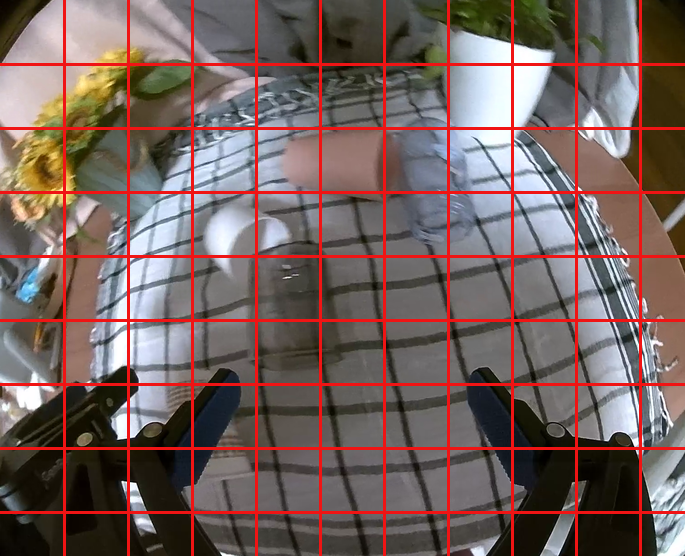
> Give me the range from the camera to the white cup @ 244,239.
221mm
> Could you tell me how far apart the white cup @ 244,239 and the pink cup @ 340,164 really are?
112mm
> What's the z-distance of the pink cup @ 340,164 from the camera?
249mm
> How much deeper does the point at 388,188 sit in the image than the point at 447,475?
110mm
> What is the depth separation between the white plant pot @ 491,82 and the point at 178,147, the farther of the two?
189mm
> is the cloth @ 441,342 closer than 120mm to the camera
No
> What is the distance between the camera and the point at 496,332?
212mm
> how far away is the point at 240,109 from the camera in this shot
388mm
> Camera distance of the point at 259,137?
385mm
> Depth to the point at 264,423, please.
216mm
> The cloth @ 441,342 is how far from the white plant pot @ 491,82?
282mm
